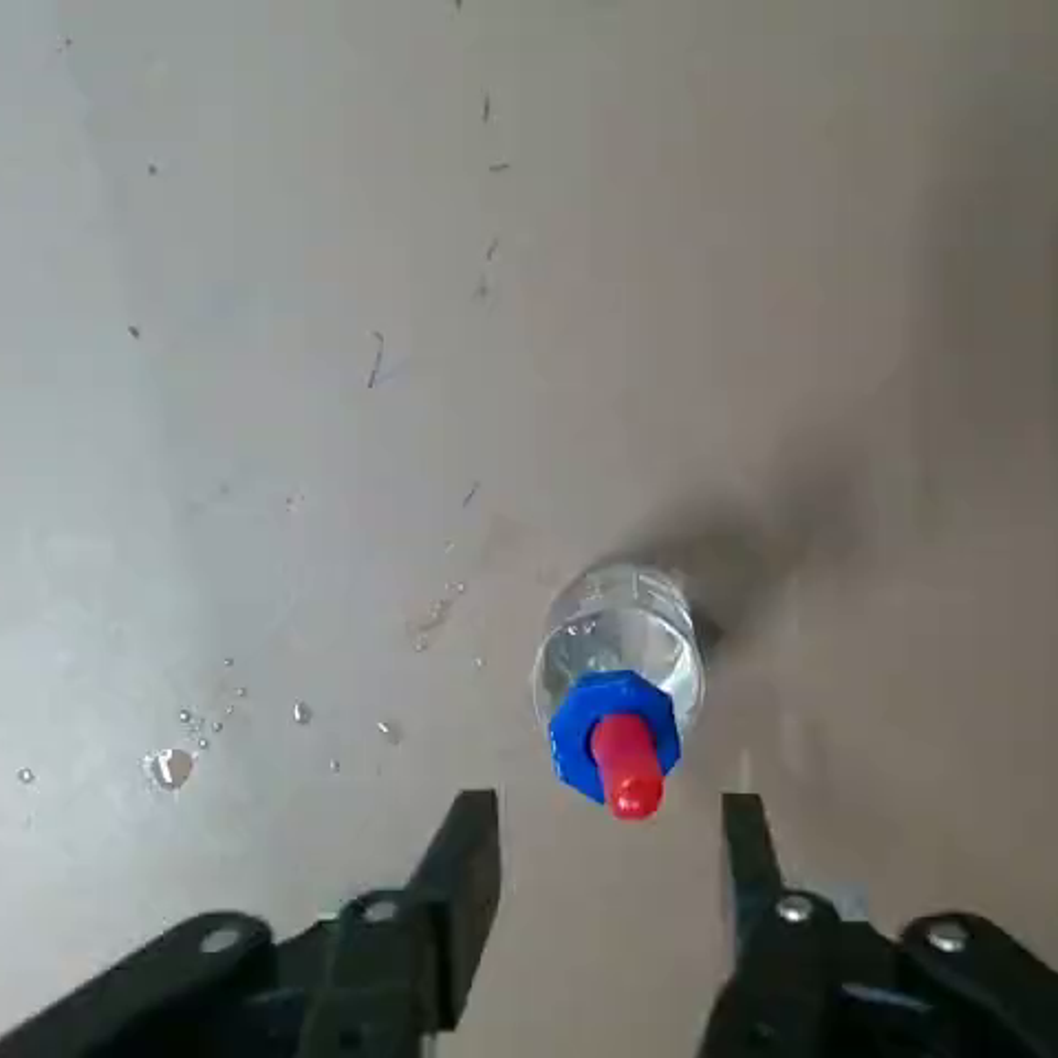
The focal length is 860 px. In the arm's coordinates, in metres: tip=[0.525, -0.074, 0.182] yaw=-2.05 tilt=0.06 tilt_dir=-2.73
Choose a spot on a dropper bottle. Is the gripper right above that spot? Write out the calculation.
Dropper bottle: at (618, 688)
Spot straight below the gripper: (615, 694)
Error right in the picture ≈ 0.001 m
Error up in the picture ≈ 0.002 m
Picture right, in the arm's axes = (cos(yaw), sin(yaw)) = (cos(-2.05), sin(-2.05)) = (-0.461, -0.887)
Picture up, in the arm's axes = (-sin(yaw), cos(yaw)) = (0.887, -0.461)
Move = error right · picture right + error up · picture up = 0.001 · (-0.461, -0.887) + 0.002 · (0.887, -0.461) = (0.001, -0.002) m
Goal = tip + move = (0.525, -0.074) + (0.001, -0.002) = (0.526, -0.076) m
Distance to move = √(0.001² + (-0.002)²) = 0.002 m
Lined up (within 0.02 m)? 0.002 < 0.02, so yes
